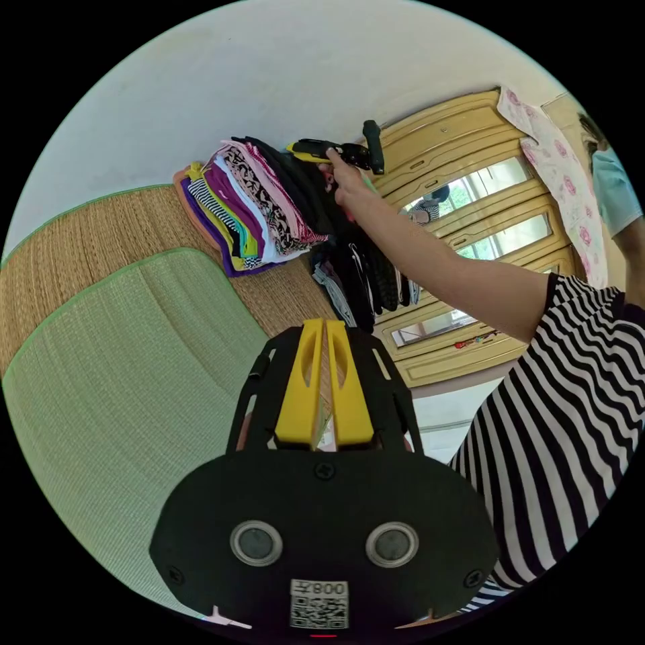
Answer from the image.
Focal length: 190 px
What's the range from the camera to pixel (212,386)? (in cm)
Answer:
34.7 cm
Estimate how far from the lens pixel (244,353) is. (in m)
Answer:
0.438 m
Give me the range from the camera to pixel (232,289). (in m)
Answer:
0.464 m
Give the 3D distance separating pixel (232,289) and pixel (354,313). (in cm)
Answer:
51.6 cm
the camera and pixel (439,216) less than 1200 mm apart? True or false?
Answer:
True
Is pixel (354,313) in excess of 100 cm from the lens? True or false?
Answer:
False
